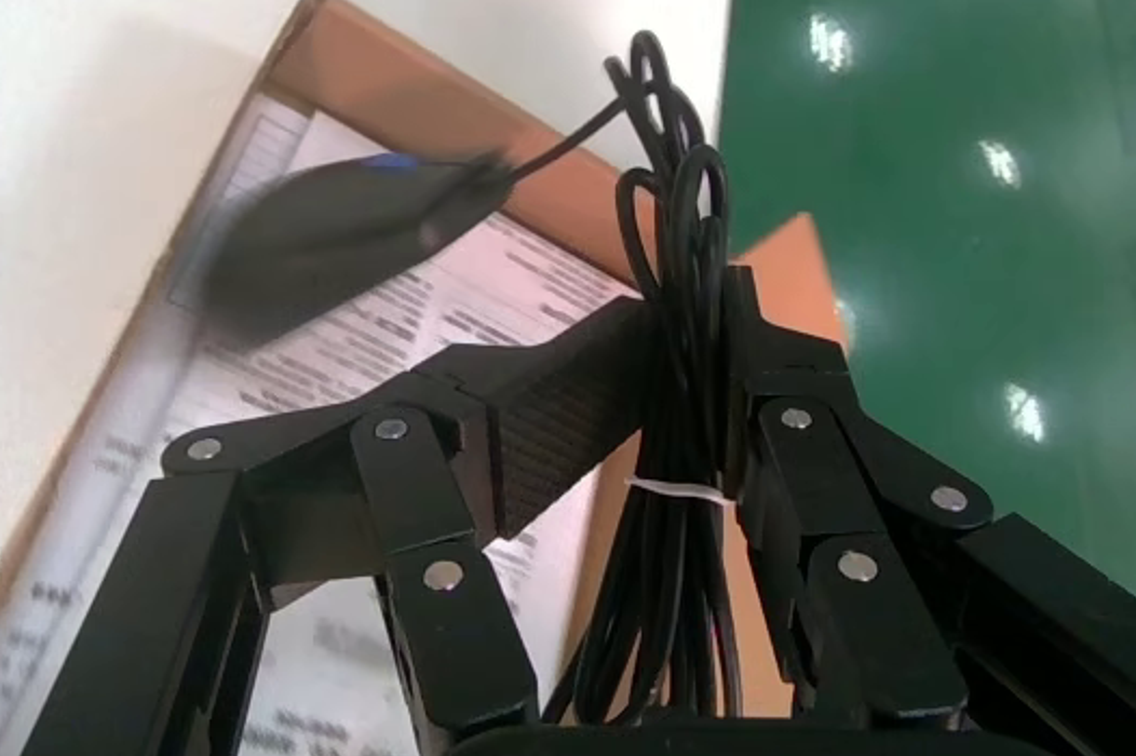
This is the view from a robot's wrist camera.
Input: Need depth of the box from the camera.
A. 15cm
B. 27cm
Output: B.
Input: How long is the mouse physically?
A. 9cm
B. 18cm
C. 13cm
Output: A.
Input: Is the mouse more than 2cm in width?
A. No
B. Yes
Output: B.
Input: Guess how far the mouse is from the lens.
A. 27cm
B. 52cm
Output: A.
